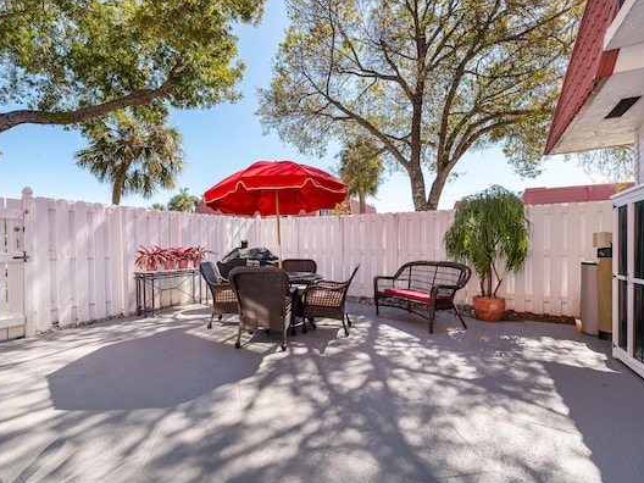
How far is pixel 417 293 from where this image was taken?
4966 mm

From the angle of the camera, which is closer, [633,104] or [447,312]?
[633,104]

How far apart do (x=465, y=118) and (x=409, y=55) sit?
7.24ft

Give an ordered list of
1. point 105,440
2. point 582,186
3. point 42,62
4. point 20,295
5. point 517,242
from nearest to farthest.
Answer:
point 105,440
point 20,295
point 517,242
point 42,62
point 582,186

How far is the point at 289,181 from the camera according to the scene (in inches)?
143

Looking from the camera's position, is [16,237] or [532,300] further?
[532,300]

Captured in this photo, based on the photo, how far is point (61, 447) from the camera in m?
1.78

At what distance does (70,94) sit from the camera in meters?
7.11

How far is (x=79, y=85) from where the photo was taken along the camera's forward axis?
7039mm

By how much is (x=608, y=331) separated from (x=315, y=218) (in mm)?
5318

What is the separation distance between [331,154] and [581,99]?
8.30m

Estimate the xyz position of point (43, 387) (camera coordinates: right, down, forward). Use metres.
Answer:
(-2.43, 1.27, 2.53)

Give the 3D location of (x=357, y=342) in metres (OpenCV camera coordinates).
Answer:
(0.44, 1.27, 3.94)

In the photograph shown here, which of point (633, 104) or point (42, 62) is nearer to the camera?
point (633, 104)

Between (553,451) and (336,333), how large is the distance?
2642 mm

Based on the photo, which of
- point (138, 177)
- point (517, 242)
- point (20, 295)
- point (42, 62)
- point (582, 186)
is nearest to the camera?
point (20, 295)

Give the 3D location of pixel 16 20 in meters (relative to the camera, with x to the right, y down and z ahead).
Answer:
(-6.39, -4.63, 6.17)

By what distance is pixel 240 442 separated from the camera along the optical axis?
1908mm

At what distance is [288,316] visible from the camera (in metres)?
3.90

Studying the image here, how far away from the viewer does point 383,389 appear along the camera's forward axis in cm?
269

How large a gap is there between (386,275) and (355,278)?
0.70 meters

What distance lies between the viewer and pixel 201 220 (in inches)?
262

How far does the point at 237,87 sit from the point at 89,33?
3.31 meters
